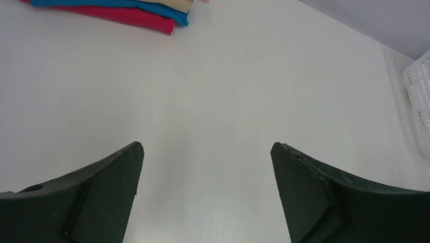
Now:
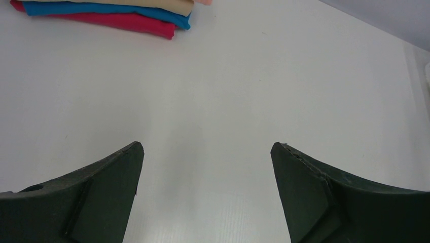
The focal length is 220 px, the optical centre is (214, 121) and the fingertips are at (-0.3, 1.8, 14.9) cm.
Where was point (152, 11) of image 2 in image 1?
[154, 6]
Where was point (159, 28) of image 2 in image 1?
[159, 23]
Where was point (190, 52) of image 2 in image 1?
[188, 48]
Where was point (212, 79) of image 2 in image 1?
[208, 74]
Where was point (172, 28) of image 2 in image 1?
[172, 24]
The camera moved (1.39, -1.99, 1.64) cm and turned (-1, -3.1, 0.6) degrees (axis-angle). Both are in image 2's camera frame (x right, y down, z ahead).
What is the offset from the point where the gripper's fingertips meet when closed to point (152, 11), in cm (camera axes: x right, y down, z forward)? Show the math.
Same point in image 1: (154, 6)
Lens distortion: small, but the parallax is too slight for a reliable depth
Estimated depth: about 32.3 cm
Right of the camera: about -9.2 cm
Down from the camera: about -16.4 cm
Offset = (right, down, depth) - fingertips = (-9.2, -16.4, 32.3) - (-0.3, 1.8, 14.9) = (-8.9, -18.2, 17.4) cm
Is that point where the fingertips would close? no
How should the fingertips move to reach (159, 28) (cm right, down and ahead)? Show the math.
Same point in image 1: (159, 23)
Lens distortion: small
Corrected for the turn = (159, 23) rotated by (1, 3.1, -0.6) degrees = (170, 20)
Shift in x = 170 - 159 = 11 px
Pixels from centre = 170 - 214 = -44 px
Depth = (focal length * move right - pixels from centre * move ahead) / shift = (220 * 1.39 - (-44) * 1.64) / 11 = (305.8 - (-72.16)) / 11 = 377.96 / 11 = 34.4 cm
Right of the camera: about -8.8 cm
Down from the camera: about -14.7 cm
Offset = (right, down, depth) - fingertips = (-8.8, -14.7, 34.4) - (-0.3, 1.8, 14.9) = (-8.5, -16.5, 19.5) cm
Is that point where the fingertips would close? no
